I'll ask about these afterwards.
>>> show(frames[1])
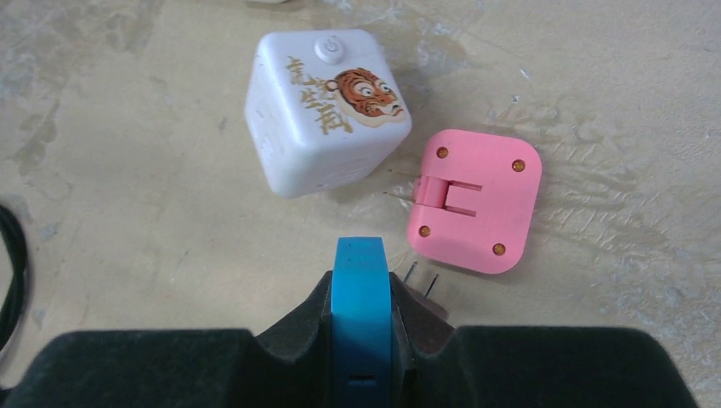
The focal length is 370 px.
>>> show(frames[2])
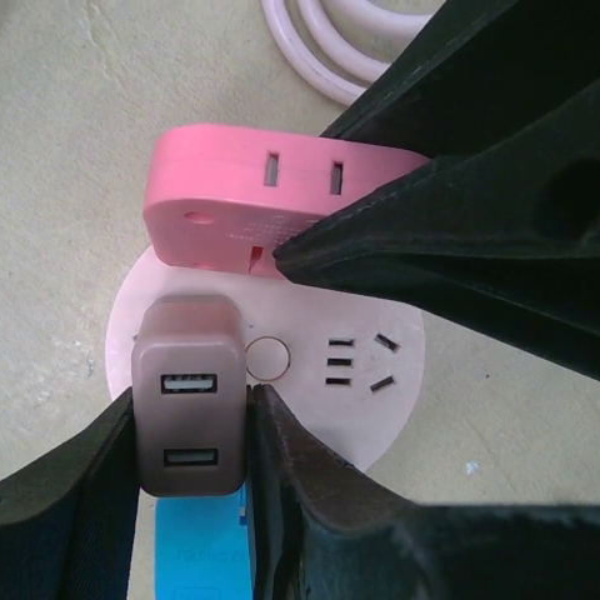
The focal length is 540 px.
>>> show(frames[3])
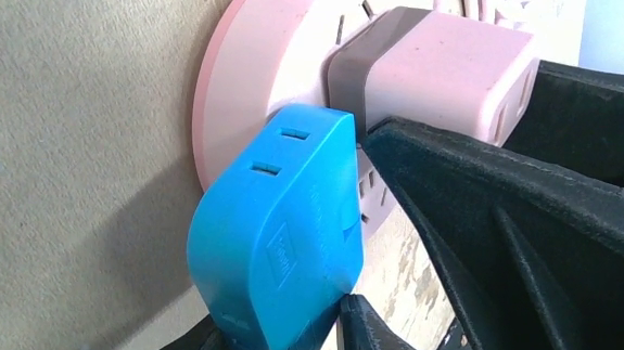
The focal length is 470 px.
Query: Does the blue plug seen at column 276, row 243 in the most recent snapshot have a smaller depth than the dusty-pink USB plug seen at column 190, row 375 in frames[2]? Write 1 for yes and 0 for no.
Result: 1
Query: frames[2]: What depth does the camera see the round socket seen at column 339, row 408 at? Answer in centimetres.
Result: 17.3
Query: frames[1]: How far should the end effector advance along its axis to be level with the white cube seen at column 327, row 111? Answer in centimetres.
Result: 4.4
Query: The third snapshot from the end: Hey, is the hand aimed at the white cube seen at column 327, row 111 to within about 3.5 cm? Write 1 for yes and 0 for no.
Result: 0
